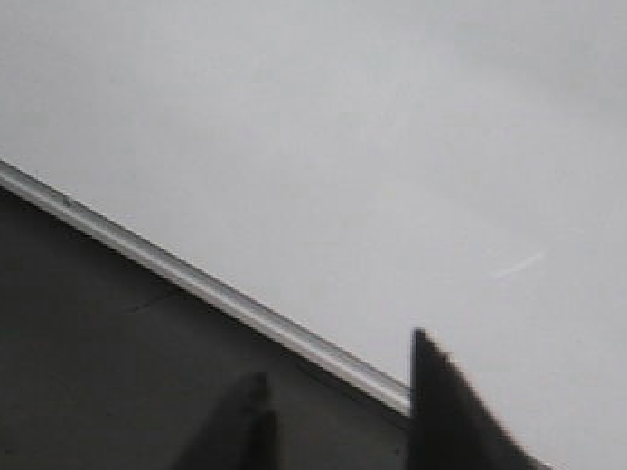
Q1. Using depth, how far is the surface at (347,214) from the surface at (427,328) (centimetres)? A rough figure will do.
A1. About 7 cm, straight-line.

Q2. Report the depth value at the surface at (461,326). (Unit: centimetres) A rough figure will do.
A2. Roughly 47 cm.

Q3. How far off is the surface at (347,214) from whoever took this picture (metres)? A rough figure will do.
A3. Maybe 0.47 m.

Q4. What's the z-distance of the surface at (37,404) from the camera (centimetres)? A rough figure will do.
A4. Roughly 125 cm from the viewpoint.

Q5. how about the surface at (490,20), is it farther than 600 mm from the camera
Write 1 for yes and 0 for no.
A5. 0

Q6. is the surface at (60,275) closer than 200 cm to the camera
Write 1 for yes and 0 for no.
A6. 1

